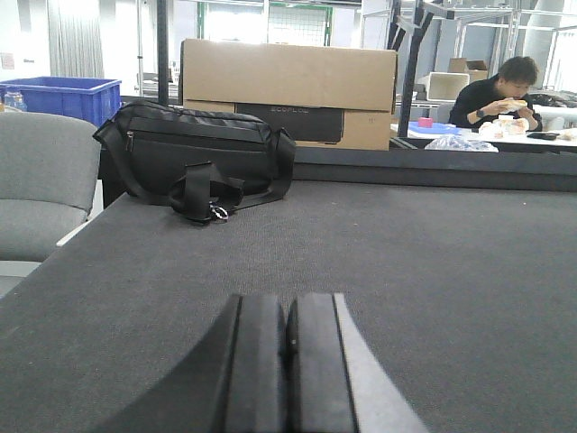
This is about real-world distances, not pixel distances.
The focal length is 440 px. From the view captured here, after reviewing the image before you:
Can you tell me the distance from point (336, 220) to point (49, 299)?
43.2 centimetres

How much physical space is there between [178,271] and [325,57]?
0.59 meters

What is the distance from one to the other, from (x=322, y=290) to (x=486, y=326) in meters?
0.17

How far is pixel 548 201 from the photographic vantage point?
0.90 m

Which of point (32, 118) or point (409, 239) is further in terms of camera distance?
point (32, 118)

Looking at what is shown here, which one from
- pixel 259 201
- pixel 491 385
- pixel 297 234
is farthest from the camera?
pixel 259 201

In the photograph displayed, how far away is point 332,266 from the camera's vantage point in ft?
1.82

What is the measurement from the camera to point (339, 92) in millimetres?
942

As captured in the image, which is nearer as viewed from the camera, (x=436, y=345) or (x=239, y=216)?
(x=436, y=345)

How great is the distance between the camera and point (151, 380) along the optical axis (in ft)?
1.15

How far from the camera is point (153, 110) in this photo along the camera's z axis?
80.1 cm

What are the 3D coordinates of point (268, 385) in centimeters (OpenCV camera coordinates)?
(-0.2, 3.2, 7.6)

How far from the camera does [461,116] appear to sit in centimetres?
242.4

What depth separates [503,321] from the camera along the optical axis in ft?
1.48

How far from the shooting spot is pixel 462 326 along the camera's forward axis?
1.438 feet

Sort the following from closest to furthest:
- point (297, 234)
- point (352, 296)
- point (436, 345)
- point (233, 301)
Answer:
1. point (233, 301)
2. point (436, 345)
3. point (352, 296)
4. point (297, 234)

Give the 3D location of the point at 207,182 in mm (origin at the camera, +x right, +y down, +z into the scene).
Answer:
(-108, -21, 688)

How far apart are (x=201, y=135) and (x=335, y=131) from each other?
1.008ft

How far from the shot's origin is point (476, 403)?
1.096 ft

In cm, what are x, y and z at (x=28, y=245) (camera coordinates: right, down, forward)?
(-64.9, 12.9, 117.4)

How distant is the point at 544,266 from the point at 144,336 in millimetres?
506

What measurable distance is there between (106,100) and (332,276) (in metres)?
1.34
